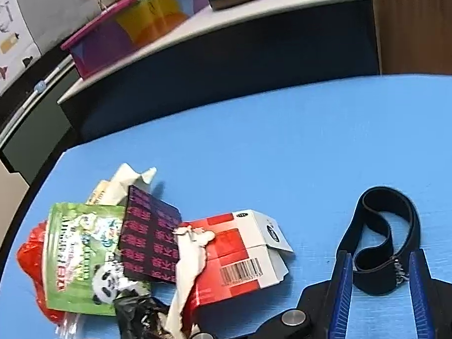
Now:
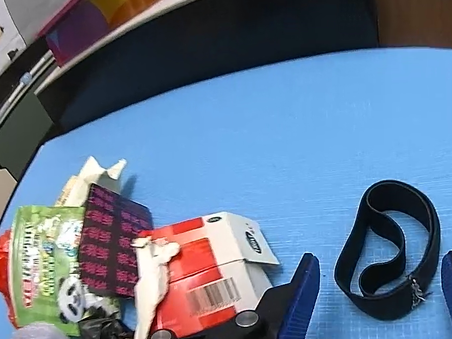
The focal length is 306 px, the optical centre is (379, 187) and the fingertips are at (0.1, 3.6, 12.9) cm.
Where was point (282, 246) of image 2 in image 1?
[295, 239]
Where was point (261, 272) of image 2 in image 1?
[278, 256]
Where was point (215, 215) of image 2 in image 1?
[243, 212]
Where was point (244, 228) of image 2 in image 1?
[265, 223]
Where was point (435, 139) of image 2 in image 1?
[422, 155]
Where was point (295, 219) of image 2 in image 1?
[305, 219]
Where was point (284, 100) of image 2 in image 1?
[295, 121]
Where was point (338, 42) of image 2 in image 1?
[343, 69]
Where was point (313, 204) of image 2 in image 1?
[319, 208]
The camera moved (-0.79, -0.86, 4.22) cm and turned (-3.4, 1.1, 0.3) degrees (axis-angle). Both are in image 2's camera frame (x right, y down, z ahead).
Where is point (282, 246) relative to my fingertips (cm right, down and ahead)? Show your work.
In image 1: (295, 239)
Lens distortion: small
Without the rotation = (295, 239) rotated by (3.4, -1.1, -0.3) degrees = (290, 221)
Shift in y = 221 - 246 = -25 px
Pixels from centre = 221 - 187 = 34 px
Depth = (focal length * move down - pixels from centre * move ahead) / shift = (306 * (-0.86) - 34 * 4.22) / (-25) = (-263.16 - 143.48) / (-25) = -406.64 / (-25) = 16.3 cm
Right of the camera: about -5.4 cm
Down from the camera: about 3.3 cm
From the fingertips = (right, down, depth) - fingertips = (-5.4, 3.3, 16.3) - (0.1, 3.6, 12.9) = (-5.5, -0.3, 3.4) cm
Between the fingers? no
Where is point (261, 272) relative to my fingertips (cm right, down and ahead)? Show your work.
In image 1: (278, 256)
Lens distortion: large, but it mostly cancels out here
Without the rotation = (278, 256) rotated by (3.4, -1.1, -0.3) degrees = (273, 238)
Shift in y = 238 - 272 = -34 px
Pixels from centre = 238 - 187 = 51 px
Depth = (focal length * move down - pixels from centre * move ahead) / shift = (306 * (-0.86) - 51 * 4.22) / (-34) = (-263.16 - 215.22) / (-34) = -478.38 / (-34) = 14.1 cm
Right of the camera: about -5.9 cm
Down from the camera: about 4.3 cm
From the fingertips = (right, down, depth) - fingertips = (-5.9, 4.3, 14.1) - (0.1, 3.6, 12.9) = (-6.0, 0.7, 1.2) cm
Between the fingers? no
